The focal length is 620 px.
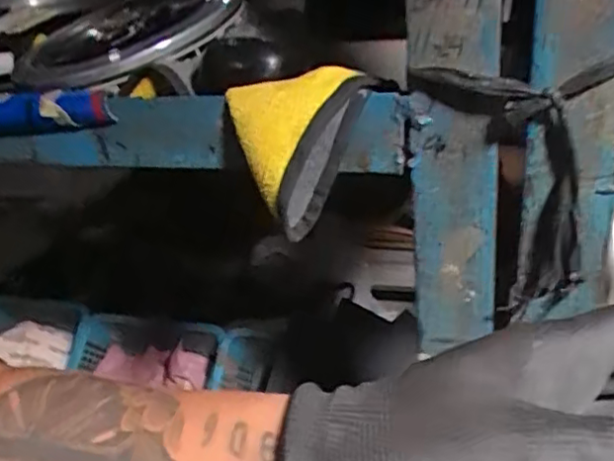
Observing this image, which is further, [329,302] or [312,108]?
[329,302]

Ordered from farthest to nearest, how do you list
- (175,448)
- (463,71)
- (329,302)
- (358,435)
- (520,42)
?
(329,302)
(520,42)
(463,71)
(175,448)
(358,435)

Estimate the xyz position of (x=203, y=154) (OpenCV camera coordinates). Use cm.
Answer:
(-6.3, -4.6, 37.5)

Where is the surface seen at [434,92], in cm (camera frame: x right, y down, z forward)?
(6.5, -7.0, 31.6)

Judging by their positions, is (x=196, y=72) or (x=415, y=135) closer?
(x=415, y=135)

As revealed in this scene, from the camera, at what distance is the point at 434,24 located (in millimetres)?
298

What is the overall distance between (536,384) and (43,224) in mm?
1457

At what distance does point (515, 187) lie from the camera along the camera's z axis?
323 millimetres

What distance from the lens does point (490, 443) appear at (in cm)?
18.2

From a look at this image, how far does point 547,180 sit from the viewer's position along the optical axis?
1.038 ft

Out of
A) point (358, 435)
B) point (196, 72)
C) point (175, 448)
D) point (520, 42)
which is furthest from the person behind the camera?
point (196, 72)

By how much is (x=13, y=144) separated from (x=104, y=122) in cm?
8.1

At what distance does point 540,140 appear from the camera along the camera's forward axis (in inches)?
12.19

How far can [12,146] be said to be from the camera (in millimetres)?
422

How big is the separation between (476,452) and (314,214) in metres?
0.193

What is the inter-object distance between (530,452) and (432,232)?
0.185 metres

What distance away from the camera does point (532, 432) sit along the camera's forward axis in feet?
0.597

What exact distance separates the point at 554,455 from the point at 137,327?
78.8 centimetres

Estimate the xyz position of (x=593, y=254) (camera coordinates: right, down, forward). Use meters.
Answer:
(0.149, 0.013, 0.322)

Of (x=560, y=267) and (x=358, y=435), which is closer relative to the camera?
(x=358, y=435)

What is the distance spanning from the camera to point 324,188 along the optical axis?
0.344 metres

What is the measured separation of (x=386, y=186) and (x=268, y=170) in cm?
7.4

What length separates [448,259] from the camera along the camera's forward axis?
36.1 centimetres
